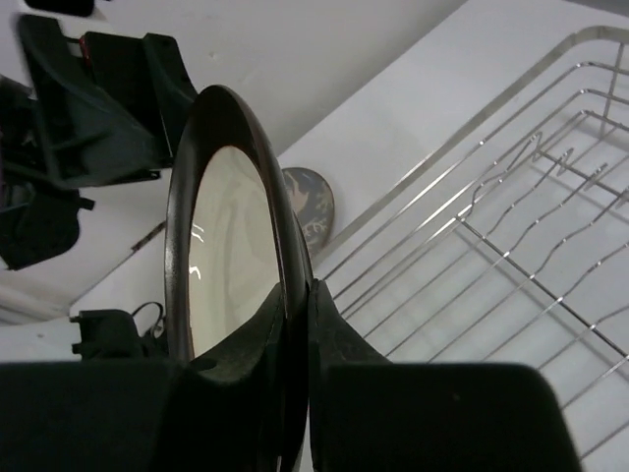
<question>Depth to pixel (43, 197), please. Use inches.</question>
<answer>12.1 in.</answer>
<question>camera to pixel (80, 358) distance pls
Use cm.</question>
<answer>40.9 cm.</answer>
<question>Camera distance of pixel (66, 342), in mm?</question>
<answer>419 mm.</answer>
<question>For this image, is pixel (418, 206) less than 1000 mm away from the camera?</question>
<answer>Yes.</answer>
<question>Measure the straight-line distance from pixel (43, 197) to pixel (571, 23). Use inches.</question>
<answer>24.6 in.</answer>
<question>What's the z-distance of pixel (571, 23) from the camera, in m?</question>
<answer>0.491 m.</answer>
